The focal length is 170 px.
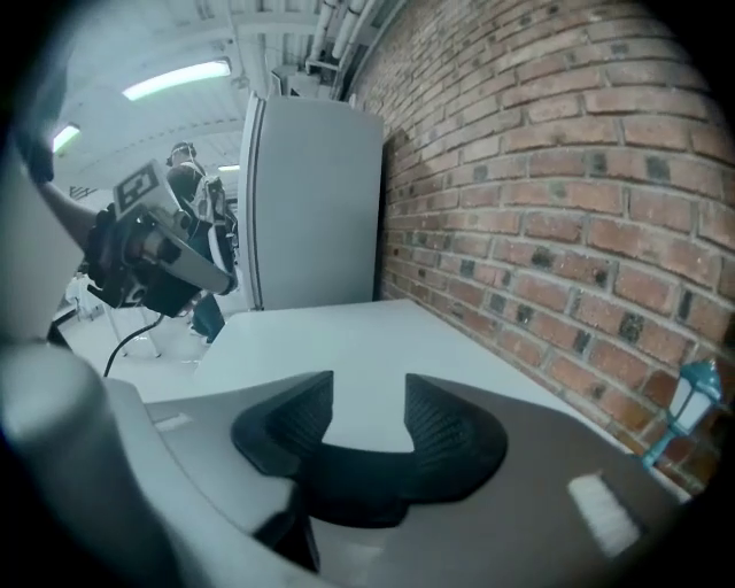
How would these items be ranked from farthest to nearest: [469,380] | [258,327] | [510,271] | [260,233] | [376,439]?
[260,233] → [258,327] → [510,271] → [469,380] → [376,439]

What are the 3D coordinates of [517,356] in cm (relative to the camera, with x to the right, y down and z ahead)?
(30.7, 14.3, 28.9)

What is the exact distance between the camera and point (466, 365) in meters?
0.31

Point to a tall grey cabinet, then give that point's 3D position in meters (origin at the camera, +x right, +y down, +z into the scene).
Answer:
[310,208], at (-0.232, -0.305, 0.602)

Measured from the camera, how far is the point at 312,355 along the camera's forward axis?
0.33 metres

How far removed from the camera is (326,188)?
60.0cm

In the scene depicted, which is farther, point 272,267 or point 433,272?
point 272,267

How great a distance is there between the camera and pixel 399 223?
69.3 cm

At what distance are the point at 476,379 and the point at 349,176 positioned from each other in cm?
76.1

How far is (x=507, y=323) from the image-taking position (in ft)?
1.03

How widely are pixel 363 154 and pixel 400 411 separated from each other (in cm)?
82.6

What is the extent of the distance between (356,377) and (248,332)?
293 mm

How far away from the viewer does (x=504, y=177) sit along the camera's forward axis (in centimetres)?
27.9

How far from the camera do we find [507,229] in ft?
0.99

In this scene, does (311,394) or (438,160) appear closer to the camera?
(311,394)

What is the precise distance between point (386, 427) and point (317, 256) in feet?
2.03

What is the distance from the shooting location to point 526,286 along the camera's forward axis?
0.900 feet

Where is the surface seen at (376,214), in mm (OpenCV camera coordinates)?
(18, -321, 709)
